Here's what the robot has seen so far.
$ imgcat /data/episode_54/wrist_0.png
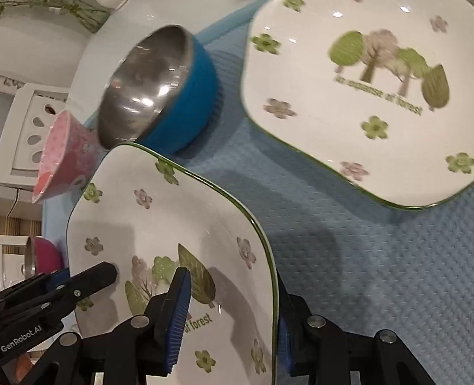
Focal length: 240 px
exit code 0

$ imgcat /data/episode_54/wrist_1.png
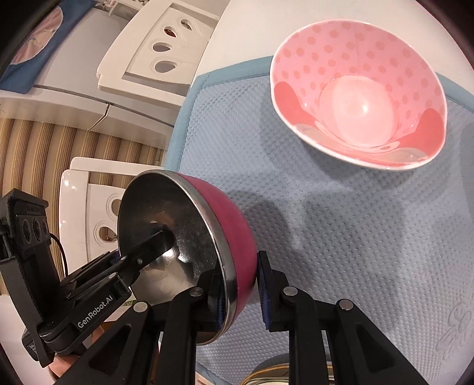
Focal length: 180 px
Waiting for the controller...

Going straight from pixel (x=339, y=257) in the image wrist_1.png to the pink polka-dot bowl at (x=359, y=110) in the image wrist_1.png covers 12.7 centimeters.
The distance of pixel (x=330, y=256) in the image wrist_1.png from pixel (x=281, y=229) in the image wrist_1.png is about 5.0 centimeters.
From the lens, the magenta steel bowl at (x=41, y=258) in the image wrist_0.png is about 27.6 centimeters away.
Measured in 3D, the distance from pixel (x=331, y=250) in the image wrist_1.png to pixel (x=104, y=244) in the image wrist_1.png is 37.2 centimeters.
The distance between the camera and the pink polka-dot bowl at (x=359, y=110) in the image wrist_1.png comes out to 11.3 centimeters.
